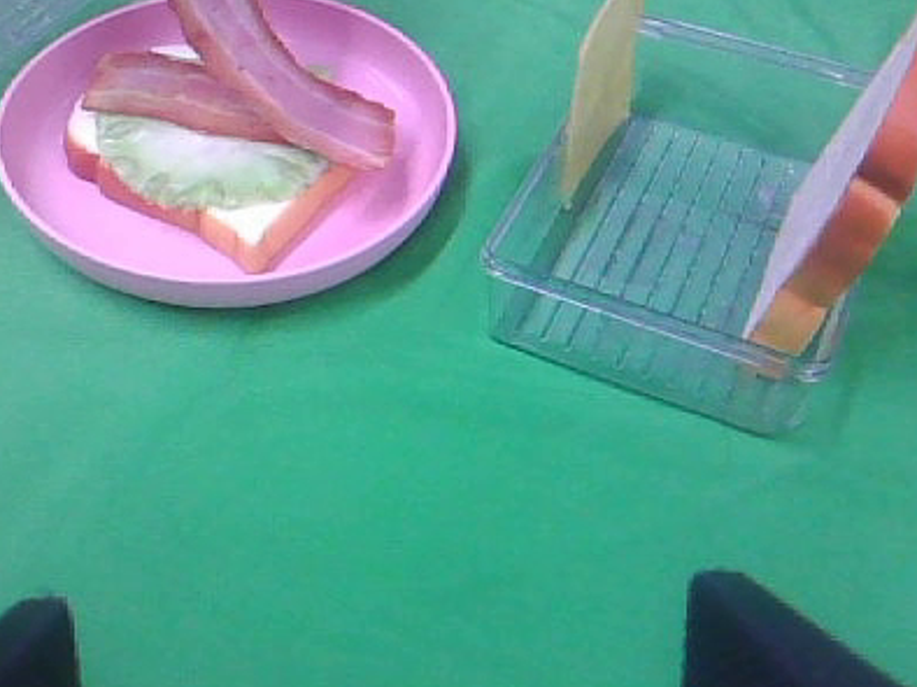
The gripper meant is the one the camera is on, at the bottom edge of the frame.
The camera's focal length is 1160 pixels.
Query: Which direction and how far sideways to align the fingertips with the plate at (399, 196), in meters?
Result: 0.023 m to the right
Query: What is the depth gap between the gripper fingertips and the plate at (399, 196), along the approach direction only, in meters?
Result: 0.409 m
